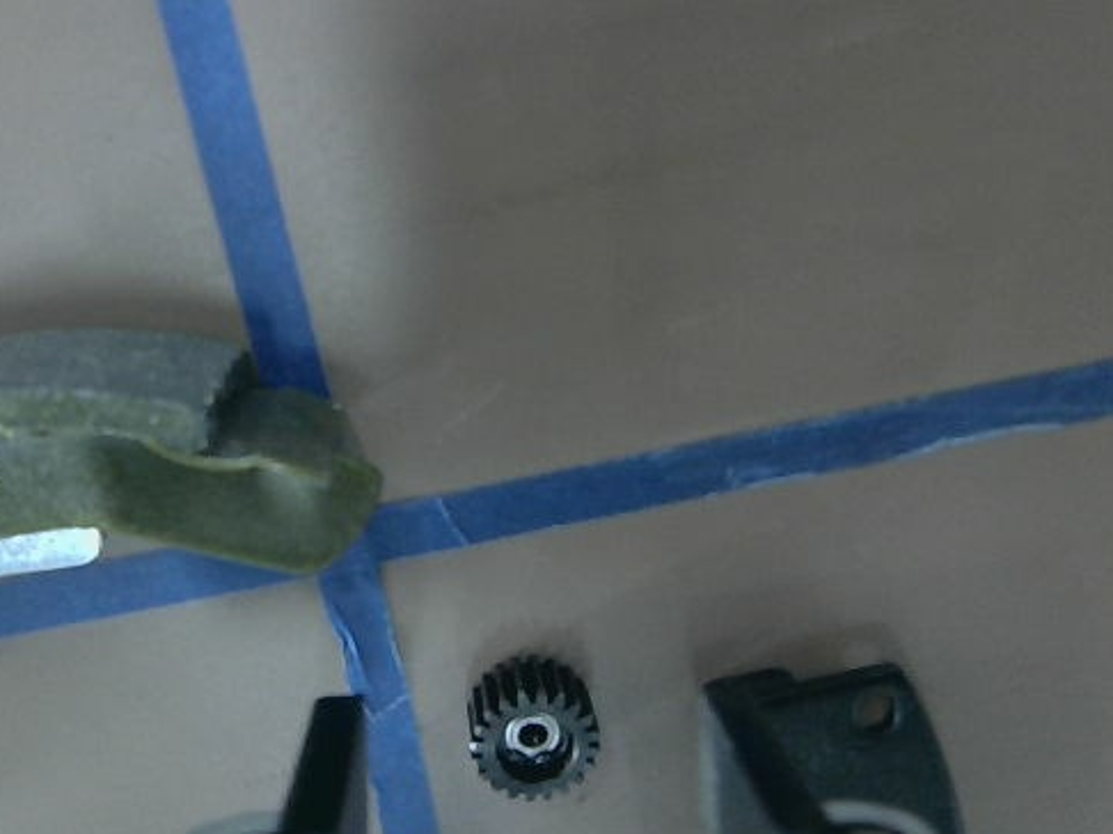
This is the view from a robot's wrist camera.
The width across the small black toothed bearing gear at (x=530, y=711) works out to 23 millimetres.
